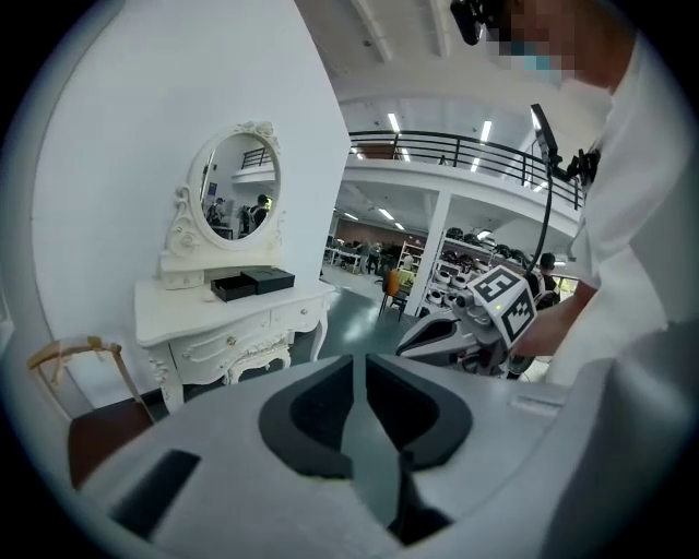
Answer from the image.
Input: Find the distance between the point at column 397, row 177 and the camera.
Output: 9.4 feet
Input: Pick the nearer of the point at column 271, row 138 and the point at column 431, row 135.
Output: the point at column 271, row 138
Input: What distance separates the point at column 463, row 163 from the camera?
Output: 8.1 feet
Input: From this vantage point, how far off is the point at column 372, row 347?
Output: 6.3 feet
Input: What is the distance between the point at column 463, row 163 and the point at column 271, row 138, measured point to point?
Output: 11.4 feet
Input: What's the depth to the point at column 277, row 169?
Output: 2.8 feet
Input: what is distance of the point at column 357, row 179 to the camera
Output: 10.6 feet
